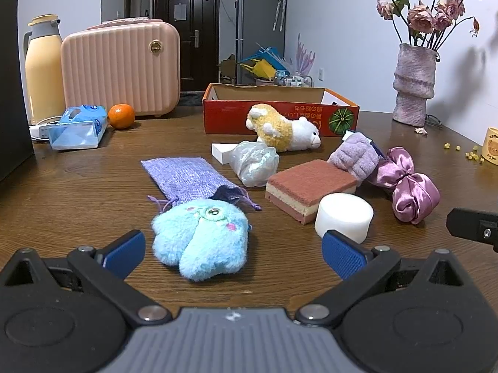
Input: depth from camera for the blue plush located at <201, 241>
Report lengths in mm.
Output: 223 mm
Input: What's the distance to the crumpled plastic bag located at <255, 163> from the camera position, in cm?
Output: 35.2 cm
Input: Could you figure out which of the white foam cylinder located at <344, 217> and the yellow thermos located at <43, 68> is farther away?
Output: the yellow thermos
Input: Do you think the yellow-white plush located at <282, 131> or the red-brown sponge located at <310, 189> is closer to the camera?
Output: the red-brown sponge
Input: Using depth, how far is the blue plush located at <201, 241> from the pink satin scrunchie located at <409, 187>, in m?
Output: 0.248 m
